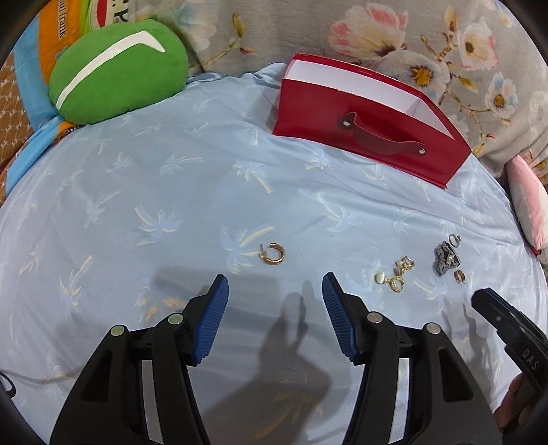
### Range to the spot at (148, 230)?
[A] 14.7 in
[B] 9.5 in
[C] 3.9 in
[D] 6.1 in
D

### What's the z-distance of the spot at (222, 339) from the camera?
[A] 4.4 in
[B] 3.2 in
A

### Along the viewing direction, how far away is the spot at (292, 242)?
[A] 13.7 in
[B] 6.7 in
B

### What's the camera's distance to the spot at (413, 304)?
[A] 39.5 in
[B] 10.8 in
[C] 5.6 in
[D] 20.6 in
C

